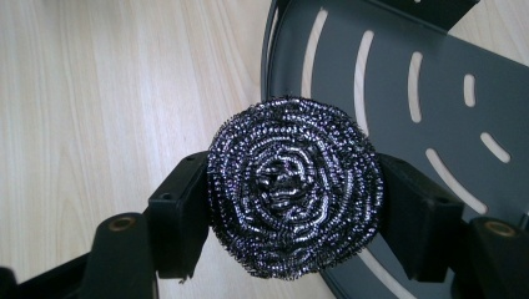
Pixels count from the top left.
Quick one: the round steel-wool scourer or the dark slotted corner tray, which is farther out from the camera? The dark slotted corner tray
